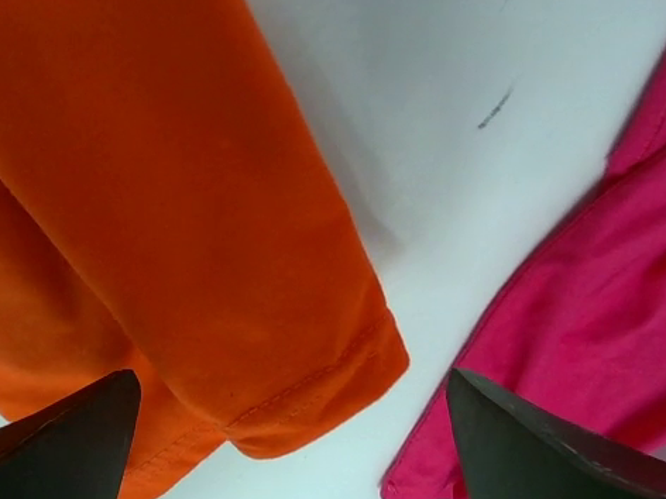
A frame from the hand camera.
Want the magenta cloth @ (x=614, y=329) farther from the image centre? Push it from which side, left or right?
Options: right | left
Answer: left
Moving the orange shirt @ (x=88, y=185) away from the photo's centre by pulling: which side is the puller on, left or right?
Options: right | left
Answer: left
